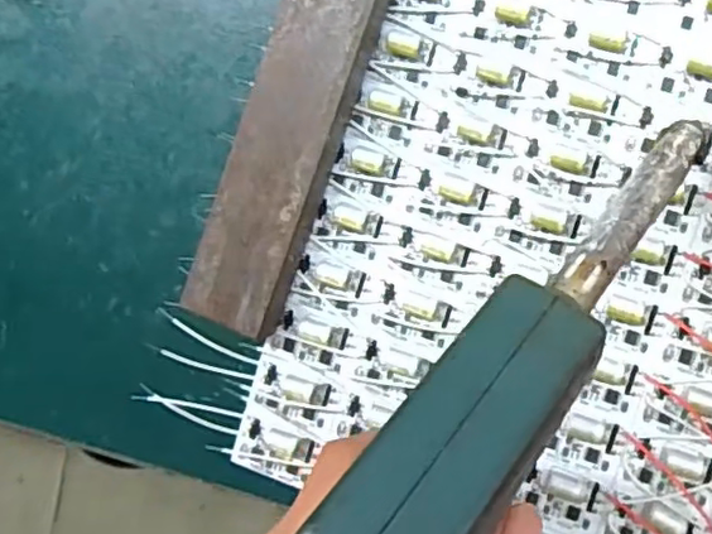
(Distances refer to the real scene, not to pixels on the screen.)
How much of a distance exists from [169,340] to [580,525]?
0.170 m

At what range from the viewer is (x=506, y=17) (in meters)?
0.257

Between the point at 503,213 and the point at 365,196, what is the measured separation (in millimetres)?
52

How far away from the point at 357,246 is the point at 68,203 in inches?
4.80

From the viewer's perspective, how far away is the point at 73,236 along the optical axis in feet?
1.039

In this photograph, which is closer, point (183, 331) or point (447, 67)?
point (447, 67)

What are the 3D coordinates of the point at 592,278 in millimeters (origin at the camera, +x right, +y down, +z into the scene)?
(60, 3, 183)

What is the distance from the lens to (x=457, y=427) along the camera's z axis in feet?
0.496

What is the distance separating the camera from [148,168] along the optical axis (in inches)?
12.00

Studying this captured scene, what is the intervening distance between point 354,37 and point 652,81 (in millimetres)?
107

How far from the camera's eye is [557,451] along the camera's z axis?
272 millimetres

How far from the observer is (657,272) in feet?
0.842

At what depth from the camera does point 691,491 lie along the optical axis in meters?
0.260

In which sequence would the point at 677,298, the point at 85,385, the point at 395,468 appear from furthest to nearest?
the point at 85,385
the point at 677,298
the point at 395,468

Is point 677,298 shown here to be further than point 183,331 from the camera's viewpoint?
No

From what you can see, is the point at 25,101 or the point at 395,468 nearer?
the point at 395,468

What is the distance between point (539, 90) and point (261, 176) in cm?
10.6

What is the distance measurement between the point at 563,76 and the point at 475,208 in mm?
58

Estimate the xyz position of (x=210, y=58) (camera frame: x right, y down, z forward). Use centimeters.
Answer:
(-5.6, -8.2, 29.6)

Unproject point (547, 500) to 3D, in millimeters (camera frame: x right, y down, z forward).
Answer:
(71, 85, 276)

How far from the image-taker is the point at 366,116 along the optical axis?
28.0 centimetres

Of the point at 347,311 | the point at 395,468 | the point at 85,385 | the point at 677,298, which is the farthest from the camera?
the point at 85,385

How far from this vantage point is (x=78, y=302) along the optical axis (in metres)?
0.319
